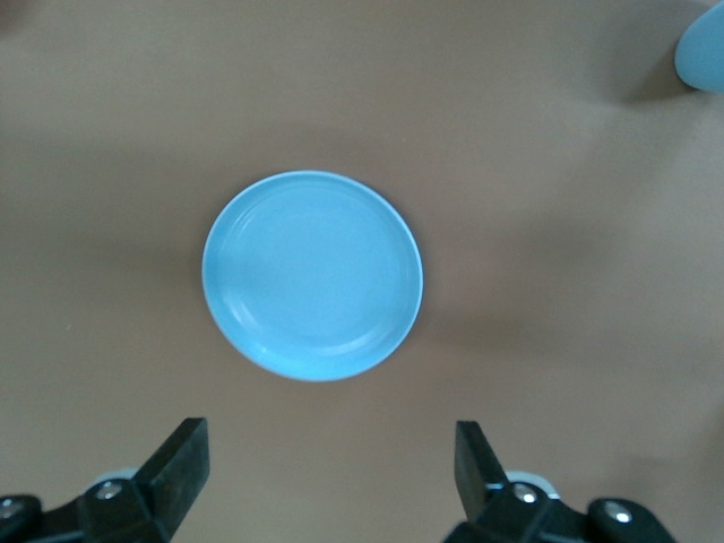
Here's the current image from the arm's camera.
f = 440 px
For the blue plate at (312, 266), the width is 198 mm.
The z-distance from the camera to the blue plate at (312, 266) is 409 mm.
